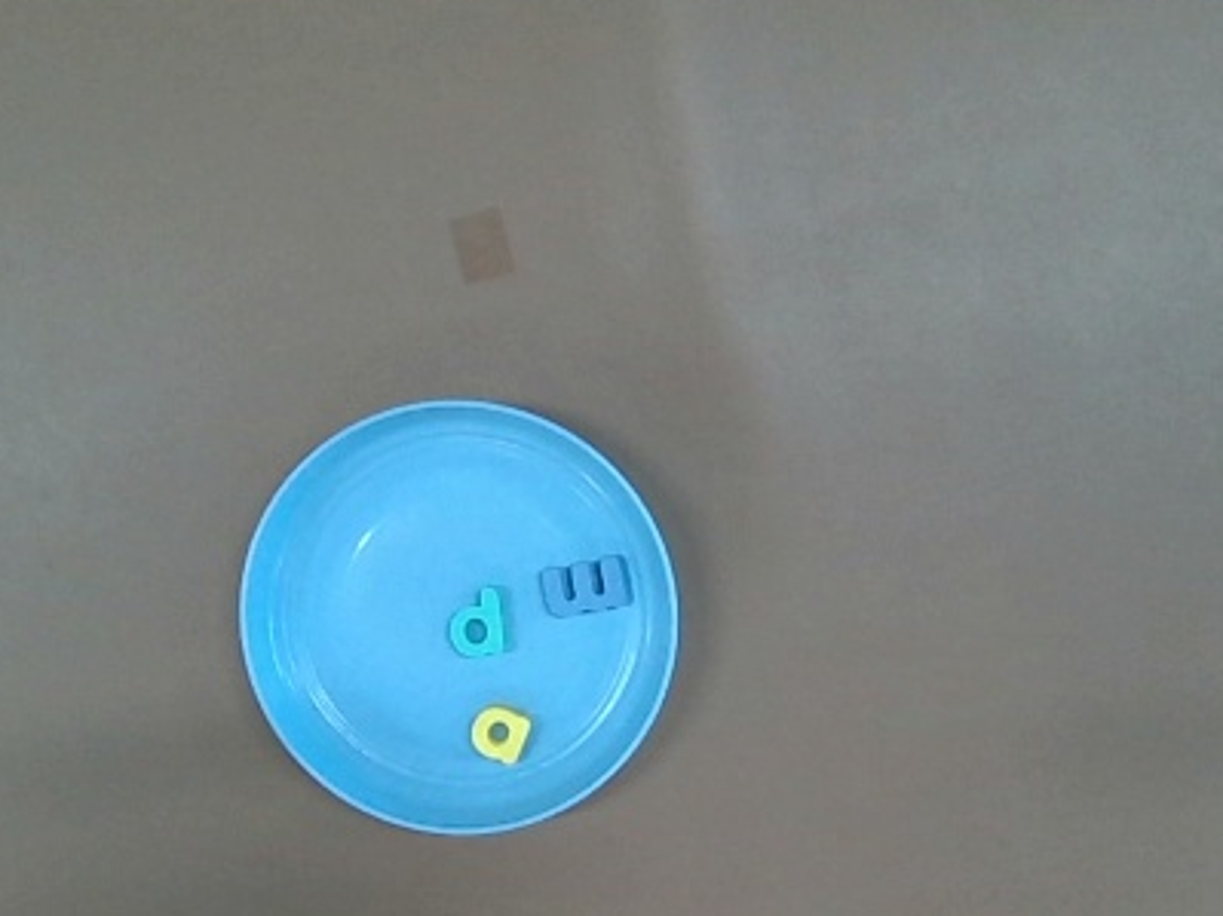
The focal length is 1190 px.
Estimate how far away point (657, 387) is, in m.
0.542
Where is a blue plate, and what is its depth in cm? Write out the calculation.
Location: (360, 635)
Endpoints: (240, 618), (678, 618)
Size in the image = 678 - 240 = 438 px
Real size ≈ 19.7 cm
Distance from the camera = focal length × real size / size in the image = 1190 × 19.7 / 438 = 53.5 cm
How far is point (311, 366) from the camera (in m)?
0.543
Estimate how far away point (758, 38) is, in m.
0.521
